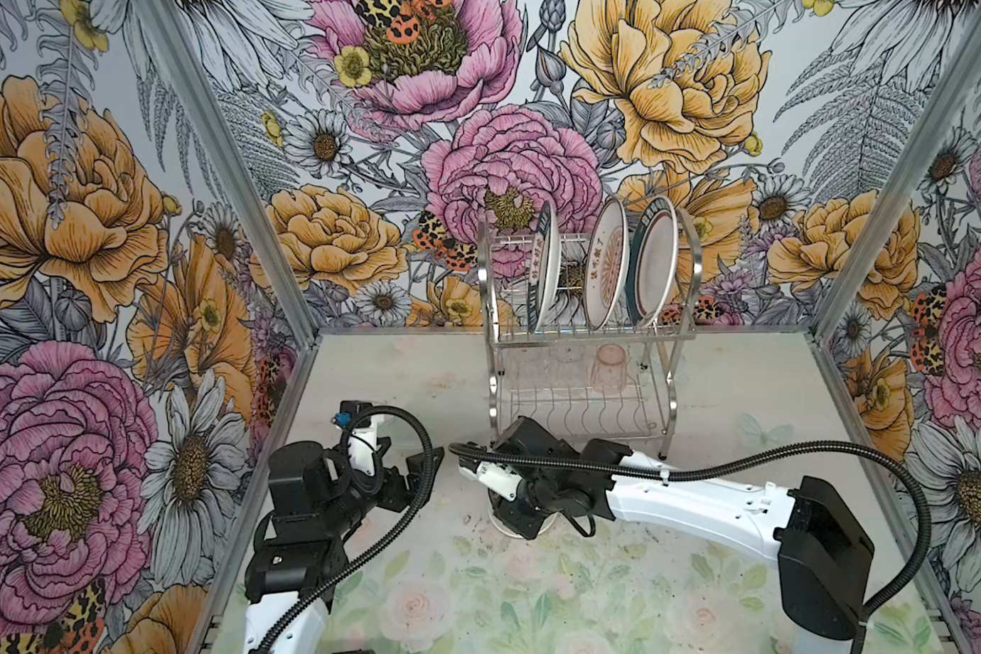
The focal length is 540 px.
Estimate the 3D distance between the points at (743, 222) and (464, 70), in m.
0.60
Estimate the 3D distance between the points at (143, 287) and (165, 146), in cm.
22.4
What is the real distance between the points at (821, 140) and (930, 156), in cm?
18.3
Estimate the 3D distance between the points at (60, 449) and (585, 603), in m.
0.72
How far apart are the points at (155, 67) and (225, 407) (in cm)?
53.7
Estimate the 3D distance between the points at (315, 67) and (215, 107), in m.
0.19
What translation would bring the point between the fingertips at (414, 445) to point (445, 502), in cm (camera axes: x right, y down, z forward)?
0.9, 12.7, 19.3
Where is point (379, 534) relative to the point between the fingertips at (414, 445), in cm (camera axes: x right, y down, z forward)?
-9.5, 17.1, 14.7
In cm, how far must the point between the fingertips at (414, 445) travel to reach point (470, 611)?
28.6
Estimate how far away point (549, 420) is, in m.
1.03
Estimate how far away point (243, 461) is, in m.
1.03
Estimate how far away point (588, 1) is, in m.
0.80
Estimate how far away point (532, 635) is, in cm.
82.3
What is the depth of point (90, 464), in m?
0.67
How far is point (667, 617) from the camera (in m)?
0.84
